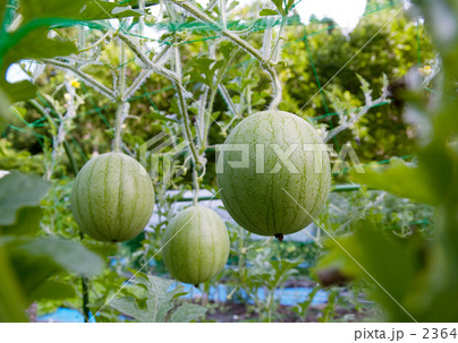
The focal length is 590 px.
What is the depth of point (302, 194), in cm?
76.7
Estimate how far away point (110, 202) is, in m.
0.93
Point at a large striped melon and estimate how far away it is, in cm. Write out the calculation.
Position in the image: (273, 174)
Opposite edges: (273, 111), (273, 234)
Span in the image = 234 - 111 = 123 px
Real span ~ 16.0 cm
Distance from the camera = focal length * real span / span in the image = 590 * 16.0 / 123 = 76.7 cm
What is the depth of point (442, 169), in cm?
33.1
